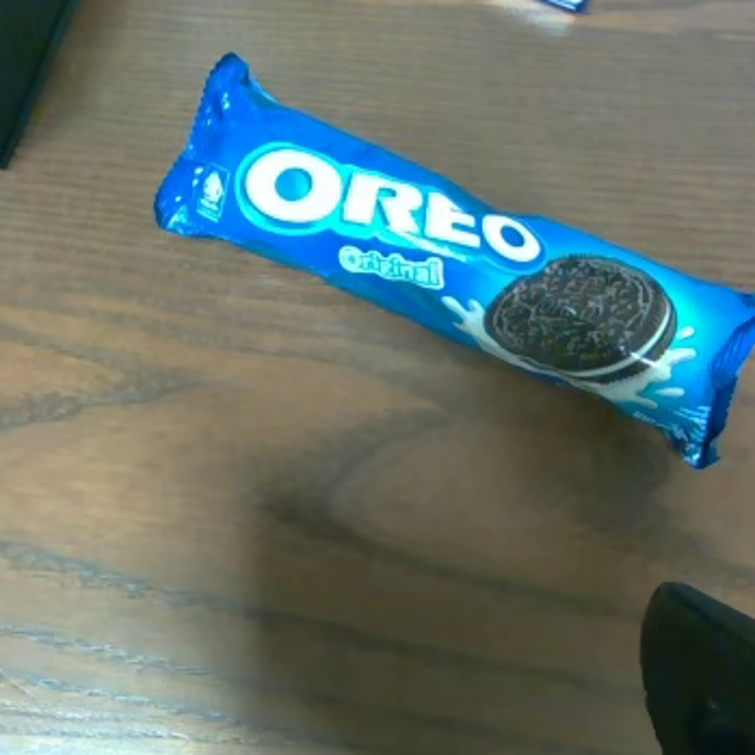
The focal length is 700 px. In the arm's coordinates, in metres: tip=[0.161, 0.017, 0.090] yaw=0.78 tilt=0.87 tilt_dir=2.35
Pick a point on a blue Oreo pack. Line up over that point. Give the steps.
Blue Oreo pack: at (472, 256)
Going straight down, the gripper lands at: (291, 677)
Gap right in the image ≈ 0.050 m
Gap up in the image ≈ 0.105 m
Image right, in the arm's axes = (cos(yaw), sin(yaw)) = (cos(0.78), sin(0.78)) = (0.711, 0.703)
Image up, in the arm's axes = (-sin(yaw), cos(yaw)) = (-0.703, 0.711)
Move = gap right * image right + gap up * image up = 0.050 * (0.711, 0.703) + 0.105 * (-0.703, 0.711) = (-0.038, 0.110) m
New position = tip + move = (0.161, 0.017) + (-0.038, 0.110) = (0.123, 0.127) m
Length of the move = sqrt((-0.038)^2 + 0.110^2) = 0.116 m
Lined up before moving (within 0.02 m)? 0.116 >= 0.02, so no
